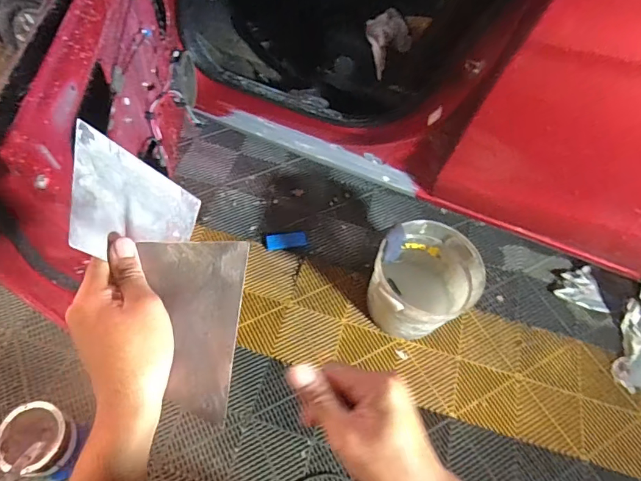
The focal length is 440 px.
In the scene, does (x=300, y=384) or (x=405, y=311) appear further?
(x=405, y=311)

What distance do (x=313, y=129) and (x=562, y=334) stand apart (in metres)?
1.066

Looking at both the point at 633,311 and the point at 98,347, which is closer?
the point at 98,347

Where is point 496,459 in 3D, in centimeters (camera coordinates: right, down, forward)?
(49.9, 62.9, 131.6)

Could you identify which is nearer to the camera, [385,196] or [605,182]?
[605,182]

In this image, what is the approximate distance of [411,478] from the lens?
0.318 metres

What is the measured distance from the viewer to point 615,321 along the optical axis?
154.9 cm

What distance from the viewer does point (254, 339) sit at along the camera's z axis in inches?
55.86

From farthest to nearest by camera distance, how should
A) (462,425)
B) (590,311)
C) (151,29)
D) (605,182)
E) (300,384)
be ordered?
(590,311) > (462,425) > (605,182) > (151,29) > (300,384)

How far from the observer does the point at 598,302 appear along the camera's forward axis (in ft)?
5.127

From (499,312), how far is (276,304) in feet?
2.489

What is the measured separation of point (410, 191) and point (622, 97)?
0.563m

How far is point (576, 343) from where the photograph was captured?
1522 millimetres

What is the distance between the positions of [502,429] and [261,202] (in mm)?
1071

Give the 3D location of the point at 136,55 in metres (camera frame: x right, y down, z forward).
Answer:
(-0.406, -0.406, 0.950)

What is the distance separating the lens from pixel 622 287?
1507 millimetres

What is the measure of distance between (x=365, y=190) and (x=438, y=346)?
0.629 metres

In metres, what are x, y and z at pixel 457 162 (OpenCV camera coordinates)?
(0.458, -0.262, 1.538)

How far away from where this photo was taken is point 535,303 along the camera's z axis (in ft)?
5.162

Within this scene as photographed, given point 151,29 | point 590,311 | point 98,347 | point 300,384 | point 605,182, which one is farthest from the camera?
point 590,311

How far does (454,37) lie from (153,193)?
3.175ft

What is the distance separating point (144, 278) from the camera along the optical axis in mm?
341

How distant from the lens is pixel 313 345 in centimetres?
144.4
